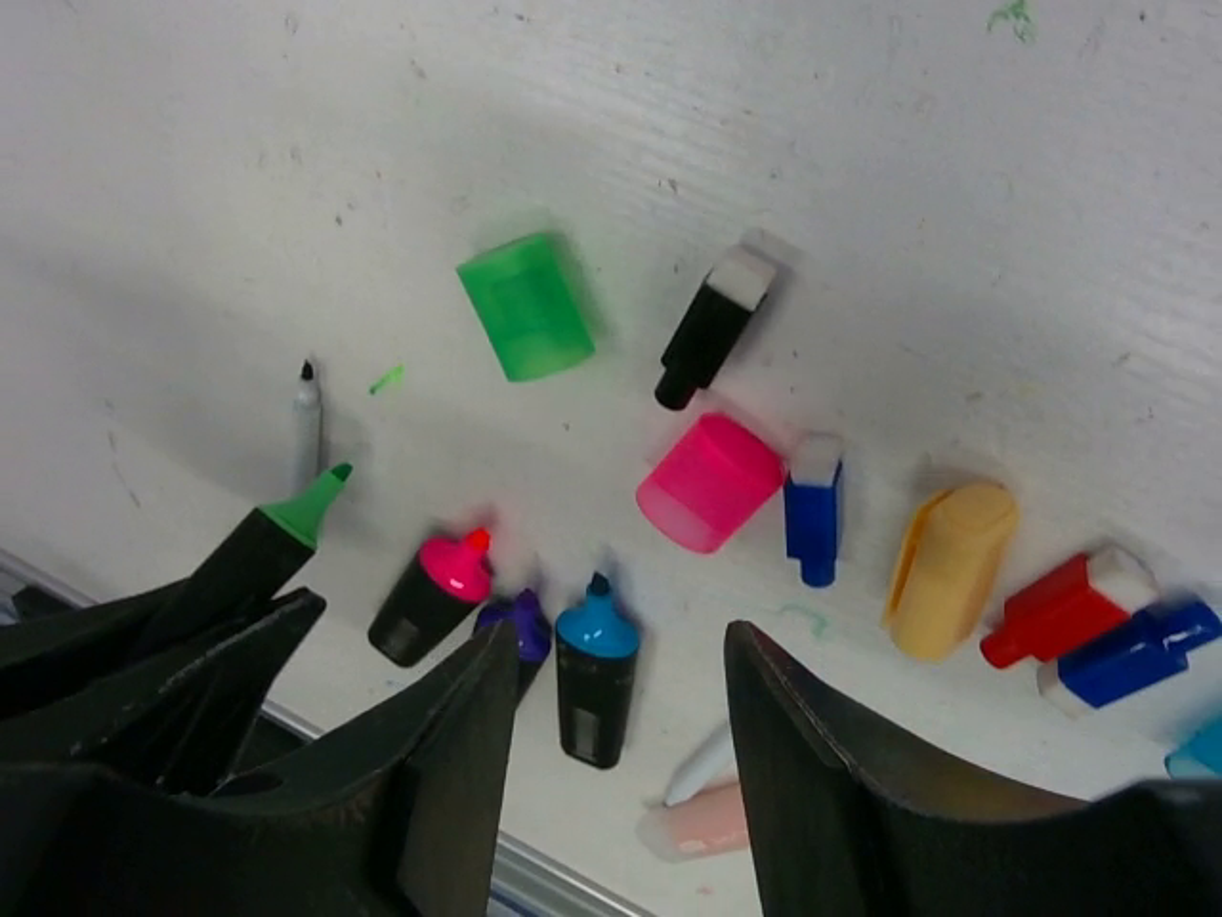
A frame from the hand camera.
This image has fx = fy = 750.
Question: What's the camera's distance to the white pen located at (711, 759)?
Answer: About 25.7 cm

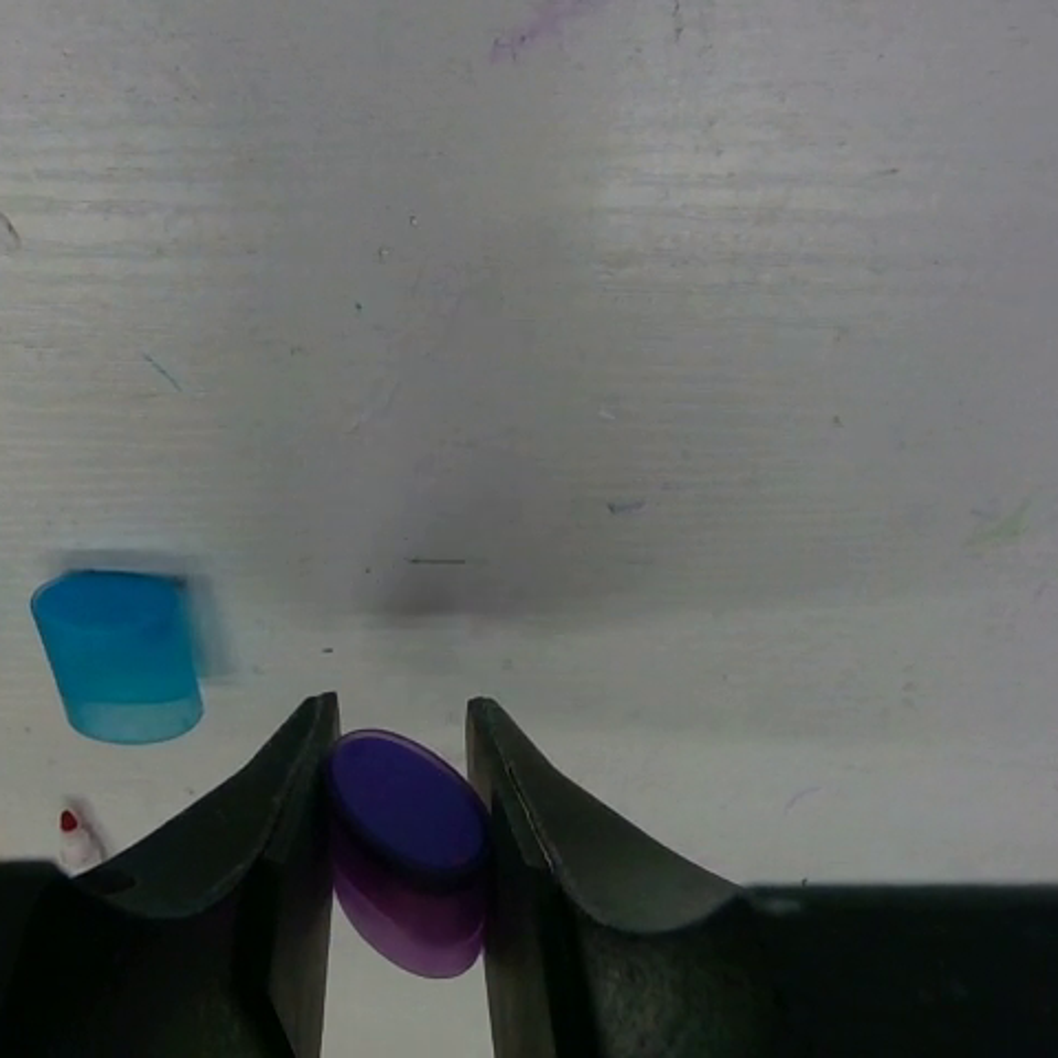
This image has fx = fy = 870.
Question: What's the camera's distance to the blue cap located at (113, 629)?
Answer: About 14.9 cm

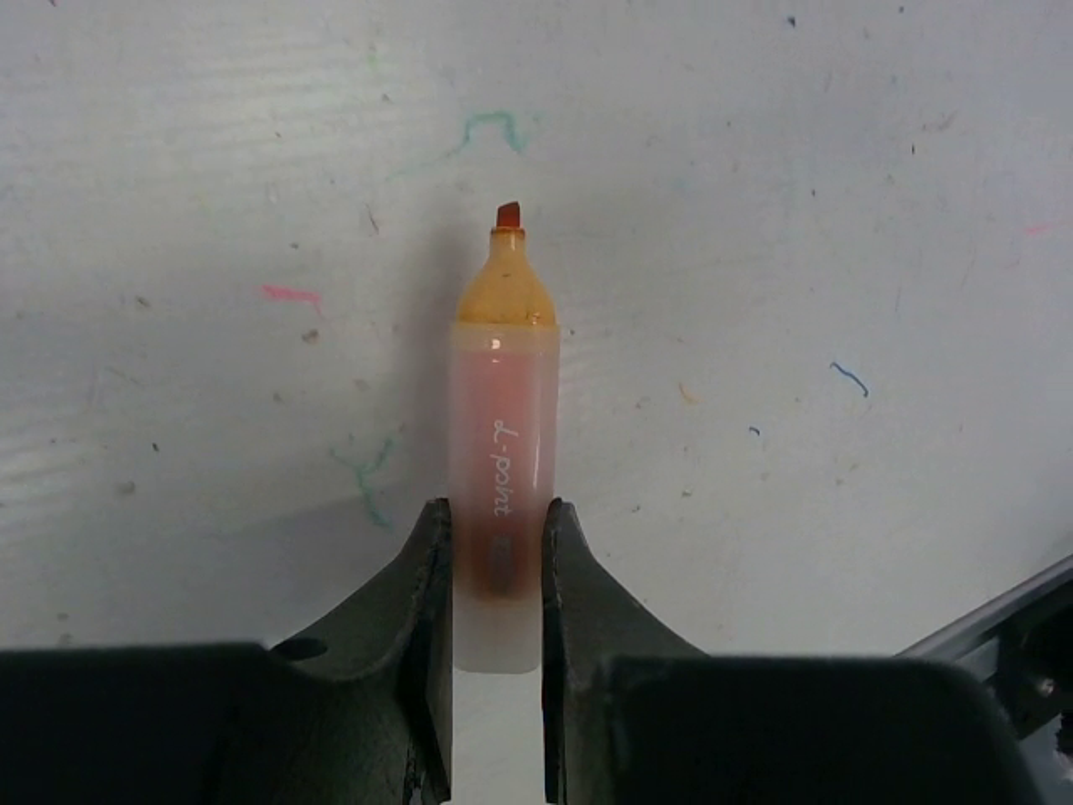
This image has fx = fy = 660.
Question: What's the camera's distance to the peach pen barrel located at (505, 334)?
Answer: About 13.0 cm

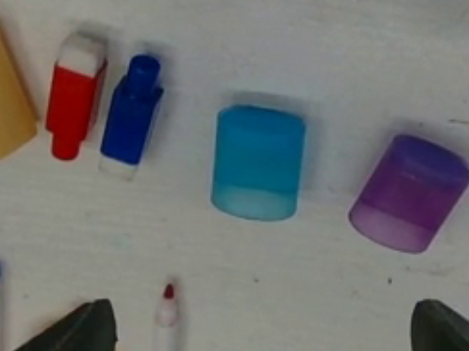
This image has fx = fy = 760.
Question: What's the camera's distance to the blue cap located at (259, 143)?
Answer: About 21.8 cm

